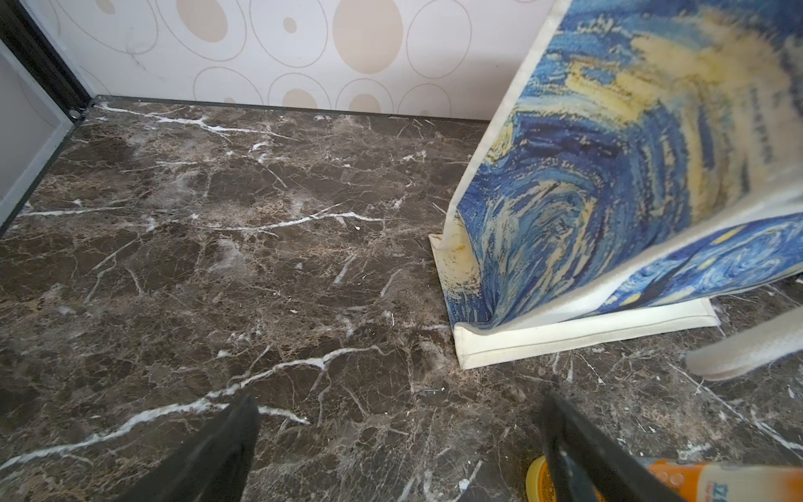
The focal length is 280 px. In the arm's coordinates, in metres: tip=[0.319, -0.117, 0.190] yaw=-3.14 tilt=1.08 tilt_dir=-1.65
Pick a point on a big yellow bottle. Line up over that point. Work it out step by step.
Big yellow bottle: pixel (704, 482)
Going straight down, the gripper lands at: (367, 439)
Gap right in the picture ~ 0.145 m
Gap up in the picture ~ -0.022 m
Picture right, in the arm's axes = (cos(yaw), sin(yaw)) = (cos(-3.14), sin(-3.14)) = (-1.000, -0.002)
Picture up, in the arm's axes = (-sin(yaw), cos(yaw)) = (0.002, -1.000)
Move = gap right * picture right + gap up * picture up = 0.145 * (-1.000, -0.002) + (-0.022) * (0.002, -1.000) = (-0.145, 0.022) m
Target = tip + move = (0.319, -0.117) + (-0.145, 0.022) = (0.174, -0.095) m
Distance to move = sqrt((-0.145)**2 + 0.022**2) = 0.147 m
Lined up before moving (within 0.02 m)? 0.147 >= 0.02, so no
